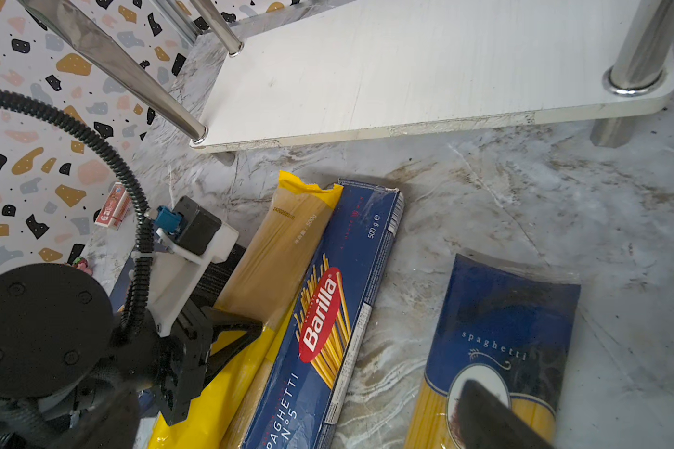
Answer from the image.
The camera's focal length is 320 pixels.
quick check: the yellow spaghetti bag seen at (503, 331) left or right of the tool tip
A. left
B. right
B
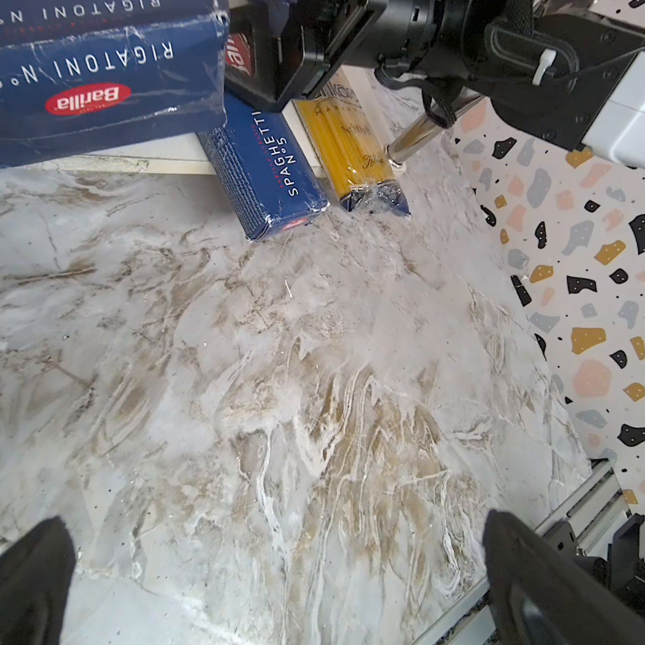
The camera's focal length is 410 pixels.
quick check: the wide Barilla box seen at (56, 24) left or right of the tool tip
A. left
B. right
A
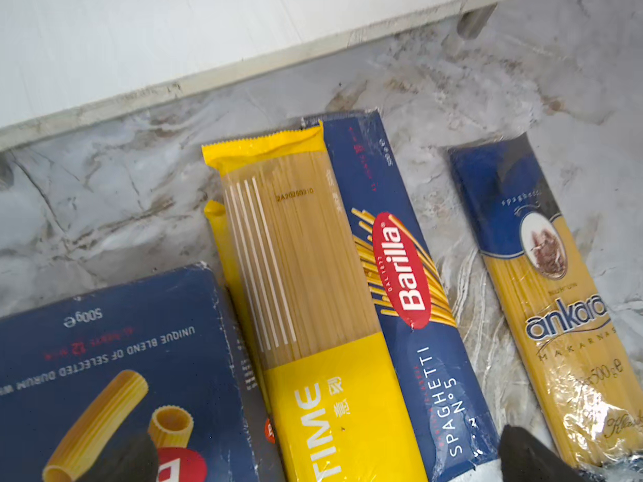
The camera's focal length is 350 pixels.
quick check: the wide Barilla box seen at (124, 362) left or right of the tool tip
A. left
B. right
A
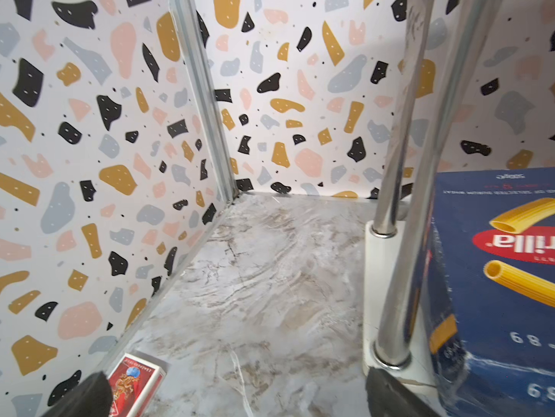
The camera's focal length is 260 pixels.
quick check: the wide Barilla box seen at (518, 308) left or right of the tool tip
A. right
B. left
A
